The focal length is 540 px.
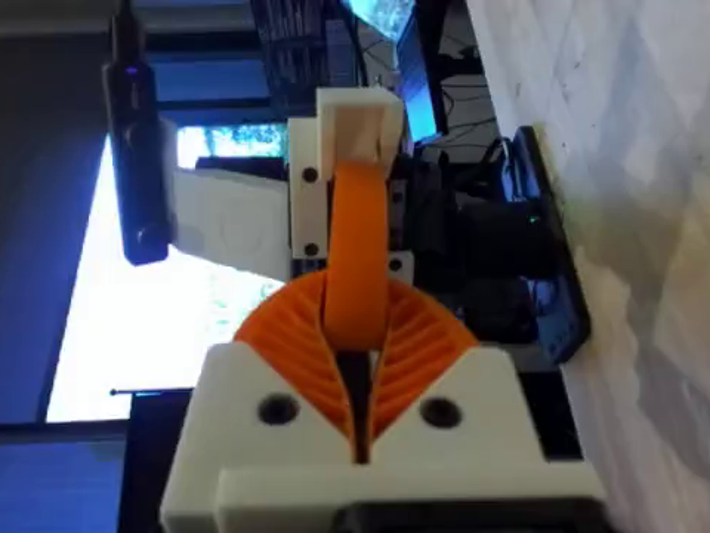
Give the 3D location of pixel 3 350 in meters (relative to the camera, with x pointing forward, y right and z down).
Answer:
(2.339, -1.540, 0.367)

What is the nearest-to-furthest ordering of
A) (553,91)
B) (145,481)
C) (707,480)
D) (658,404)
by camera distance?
1. (707,480)
2. (658,404)
3. (553,91)
4. (145,481)

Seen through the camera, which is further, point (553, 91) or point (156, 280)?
point (156, 280)

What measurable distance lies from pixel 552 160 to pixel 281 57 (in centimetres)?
166.1

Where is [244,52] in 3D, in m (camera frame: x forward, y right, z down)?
(3.196, -0.659, -1.278)

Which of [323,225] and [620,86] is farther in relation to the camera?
[620,86]

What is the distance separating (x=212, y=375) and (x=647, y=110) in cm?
28.1

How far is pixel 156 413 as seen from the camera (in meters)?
1.880

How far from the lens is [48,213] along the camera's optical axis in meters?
2.650

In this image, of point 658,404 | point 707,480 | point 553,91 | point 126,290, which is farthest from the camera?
point 126,290

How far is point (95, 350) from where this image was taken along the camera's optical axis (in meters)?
2.399

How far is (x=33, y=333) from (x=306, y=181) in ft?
8.384

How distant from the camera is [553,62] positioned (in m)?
0.415

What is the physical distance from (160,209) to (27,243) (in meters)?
2.668

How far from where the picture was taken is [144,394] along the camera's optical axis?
6.270 ft

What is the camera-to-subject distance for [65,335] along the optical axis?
7.901ft

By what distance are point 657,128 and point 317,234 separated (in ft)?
0.615

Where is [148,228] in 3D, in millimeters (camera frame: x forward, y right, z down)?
(335, -129, -24)

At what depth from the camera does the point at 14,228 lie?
8.536 feet

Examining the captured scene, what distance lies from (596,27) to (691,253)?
0.551 feet

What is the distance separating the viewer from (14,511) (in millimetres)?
2016

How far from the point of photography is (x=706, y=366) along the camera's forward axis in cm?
25.9

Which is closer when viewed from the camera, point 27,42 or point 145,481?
point 145,481
